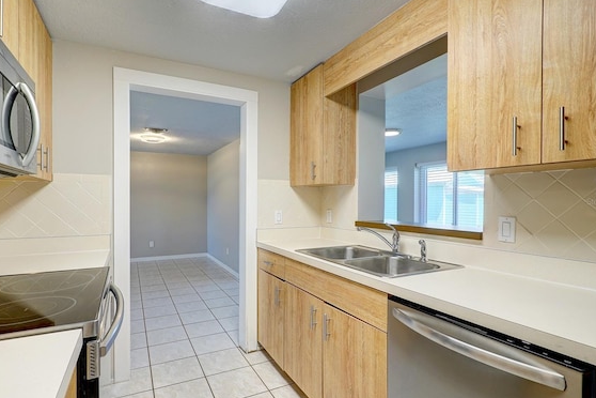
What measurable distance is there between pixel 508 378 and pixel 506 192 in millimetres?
867

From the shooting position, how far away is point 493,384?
944mm

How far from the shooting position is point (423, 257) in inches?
69.7

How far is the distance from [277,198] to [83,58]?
1658 mm

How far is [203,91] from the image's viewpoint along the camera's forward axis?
91.1 inches

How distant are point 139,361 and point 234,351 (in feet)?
2.34

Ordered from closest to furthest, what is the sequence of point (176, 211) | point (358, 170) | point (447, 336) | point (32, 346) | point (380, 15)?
point (32, 346) < point (447, 336) < point (380, 15) < point (358, 170) < point (176, 211)

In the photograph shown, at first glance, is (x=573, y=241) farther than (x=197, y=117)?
No

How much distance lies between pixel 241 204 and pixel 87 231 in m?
1.10

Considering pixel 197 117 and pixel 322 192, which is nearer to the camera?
pixel 322 192

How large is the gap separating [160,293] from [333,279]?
3137mm

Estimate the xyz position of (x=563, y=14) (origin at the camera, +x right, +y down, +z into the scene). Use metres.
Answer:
(0.84, -0.58, 1.02)

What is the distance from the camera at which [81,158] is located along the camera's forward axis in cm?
194

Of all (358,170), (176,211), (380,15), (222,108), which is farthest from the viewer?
(176,211)

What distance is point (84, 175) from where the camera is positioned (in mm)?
1945

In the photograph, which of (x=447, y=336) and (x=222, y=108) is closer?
(x=447, y=336)

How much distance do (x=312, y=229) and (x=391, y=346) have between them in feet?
5.01

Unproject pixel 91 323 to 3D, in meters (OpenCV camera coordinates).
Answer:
(-0.59, 0.35, 0.85)

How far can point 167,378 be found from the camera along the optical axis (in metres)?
2.06

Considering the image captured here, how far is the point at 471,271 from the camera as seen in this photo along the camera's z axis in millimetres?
1514

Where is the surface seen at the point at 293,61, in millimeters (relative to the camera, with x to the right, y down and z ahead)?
(-42, -1000, 2254)

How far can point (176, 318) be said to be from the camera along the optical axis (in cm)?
310

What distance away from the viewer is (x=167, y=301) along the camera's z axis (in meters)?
3.62
